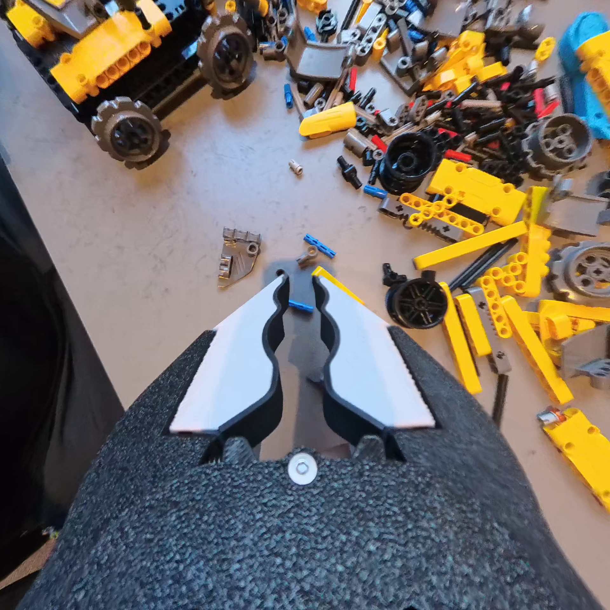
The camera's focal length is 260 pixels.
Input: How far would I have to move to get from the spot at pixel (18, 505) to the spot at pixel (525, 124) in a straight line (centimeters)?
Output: It's about 52.8 centimeters.
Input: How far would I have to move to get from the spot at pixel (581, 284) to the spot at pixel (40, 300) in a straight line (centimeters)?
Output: It's about 46.5 centimeters.
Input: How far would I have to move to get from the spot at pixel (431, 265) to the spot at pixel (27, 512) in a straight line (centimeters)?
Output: It's about 43.5 centimeters.
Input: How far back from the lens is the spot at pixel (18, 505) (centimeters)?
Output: Maybe 24.7 centimeters.
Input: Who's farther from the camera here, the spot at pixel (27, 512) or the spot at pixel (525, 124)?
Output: the spot at pixel (27, 512)
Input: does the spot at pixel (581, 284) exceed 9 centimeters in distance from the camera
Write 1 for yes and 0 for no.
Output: 1
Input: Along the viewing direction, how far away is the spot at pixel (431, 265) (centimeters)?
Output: 16.3 centimeters, roughly.
